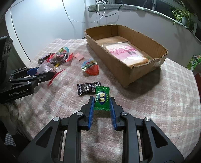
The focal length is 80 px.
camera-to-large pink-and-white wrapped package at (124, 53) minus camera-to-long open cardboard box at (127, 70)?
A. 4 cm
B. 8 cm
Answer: A
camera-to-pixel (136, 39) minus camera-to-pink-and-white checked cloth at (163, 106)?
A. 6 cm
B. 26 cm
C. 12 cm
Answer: C
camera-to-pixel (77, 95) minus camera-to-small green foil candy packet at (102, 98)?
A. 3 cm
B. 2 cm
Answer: A
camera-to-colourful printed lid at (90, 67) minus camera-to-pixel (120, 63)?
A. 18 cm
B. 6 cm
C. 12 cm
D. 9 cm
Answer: B
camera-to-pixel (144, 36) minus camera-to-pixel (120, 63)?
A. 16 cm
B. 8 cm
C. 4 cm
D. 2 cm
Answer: B
